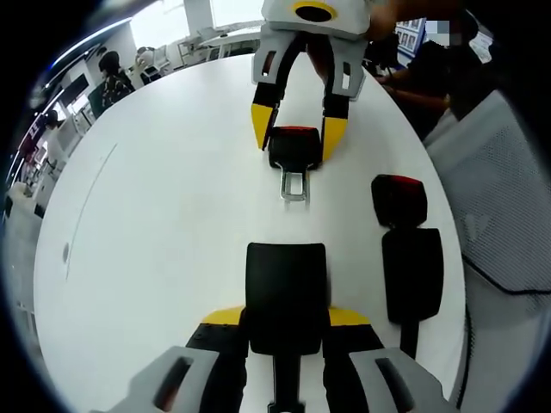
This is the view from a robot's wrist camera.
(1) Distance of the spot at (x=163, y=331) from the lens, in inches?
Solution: About 4.4 inches
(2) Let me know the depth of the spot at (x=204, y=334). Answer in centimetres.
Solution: About 6.7 centimetres
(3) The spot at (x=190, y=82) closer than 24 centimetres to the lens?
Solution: No
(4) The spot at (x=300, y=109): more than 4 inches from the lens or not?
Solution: Yes
